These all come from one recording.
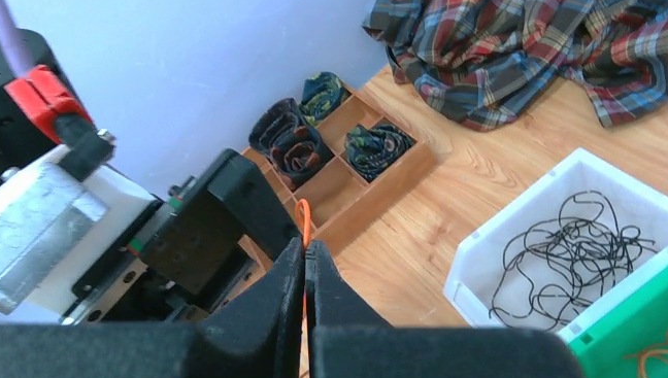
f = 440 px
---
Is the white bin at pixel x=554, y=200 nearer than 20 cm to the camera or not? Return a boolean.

False

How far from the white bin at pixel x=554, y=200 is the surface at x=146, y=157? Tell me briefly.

About 57.2 cm, straight-line.

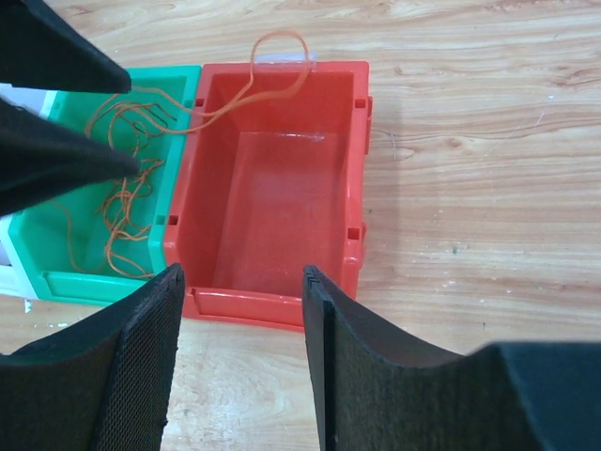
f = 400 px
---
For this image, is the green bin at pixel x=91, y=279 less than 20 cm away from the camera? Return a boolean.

False

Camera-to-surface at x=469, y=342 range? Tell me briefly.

Estimated at 28.4 cm.

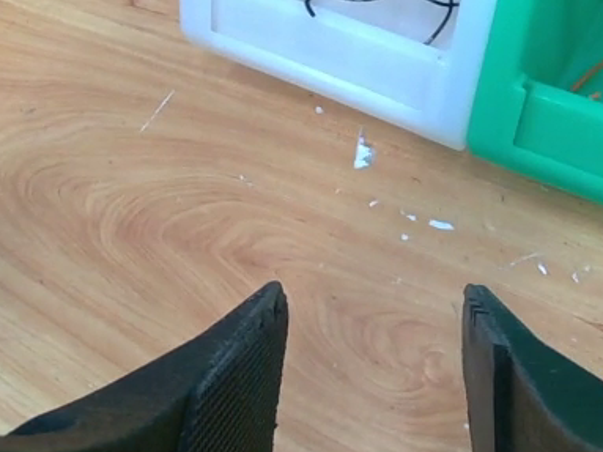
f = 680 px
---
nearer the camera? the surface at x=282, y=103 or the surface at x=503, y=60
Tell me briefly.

That's the surface at x=503, y=60.

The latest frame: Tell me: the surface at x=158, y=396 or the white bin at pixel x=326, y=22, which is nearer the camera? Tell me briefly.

The nearer one is the surface at x=158, y=396.

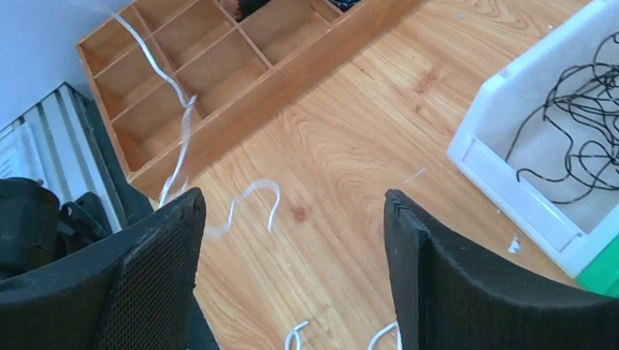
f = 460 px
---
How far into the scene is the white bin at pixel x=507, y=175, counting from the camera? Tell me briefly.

Roughly 31.3 cm.

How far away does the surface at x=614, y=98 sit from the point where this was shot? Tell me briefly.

It's 34.5 cm away.

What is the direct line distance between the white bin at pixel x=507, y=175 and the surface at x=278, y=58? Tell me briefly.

Around 28.2 cm.

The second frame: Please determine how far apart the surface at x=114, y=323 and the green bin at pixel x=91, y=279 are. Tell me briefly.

Straight line: 22.5 cm.

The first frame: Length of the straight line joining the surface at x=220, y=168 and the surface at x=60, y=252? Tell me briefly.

They're about 7.2 cm apart.

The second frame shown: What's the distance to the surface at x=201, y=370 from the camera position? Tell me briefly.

Close to 29.7 cm.

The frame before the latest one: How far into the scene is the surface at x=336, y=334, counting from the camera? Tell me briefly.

About 23.2 cm from the camera.

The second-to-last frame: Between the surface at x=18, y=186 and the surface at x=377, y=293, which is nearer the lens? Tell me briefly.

The surface at x=377, y=293.

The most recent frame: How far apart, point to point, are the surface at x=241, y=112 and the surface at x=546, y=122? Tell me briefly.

Roughly 26.7 cm.

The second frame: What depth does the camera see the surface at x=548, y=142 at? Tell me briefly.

32.5 cm or so.

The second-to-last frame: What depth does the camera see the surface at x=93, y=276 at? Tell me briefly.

Roughly 27.3 cm.

